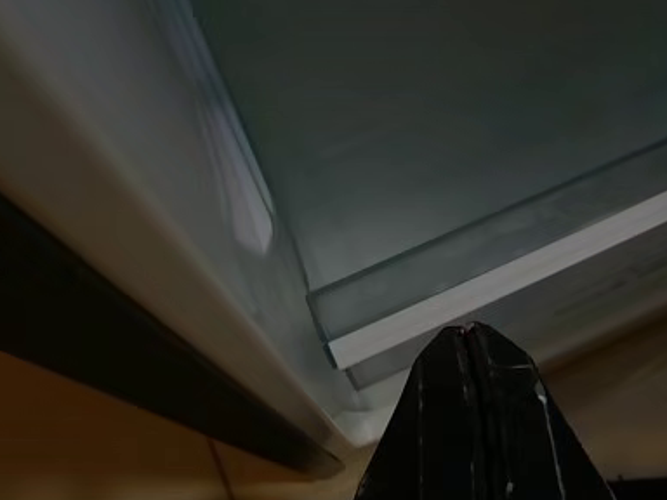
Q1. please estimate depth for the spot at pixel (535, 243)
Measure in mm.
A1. around 255 millimeters

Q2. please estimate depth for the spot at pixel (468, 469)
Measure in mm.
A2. around 73 millimeters

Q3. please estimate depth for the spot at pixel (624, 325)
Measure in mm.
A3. around 466 millimeters

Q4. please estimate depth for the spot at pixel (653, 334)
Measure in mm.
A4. around 500 millimeters

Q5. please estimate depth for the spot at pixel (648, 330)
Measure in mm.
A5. around 503 millimeters

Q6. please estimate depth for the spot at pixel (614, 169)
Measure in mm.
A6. around 261 millimeters

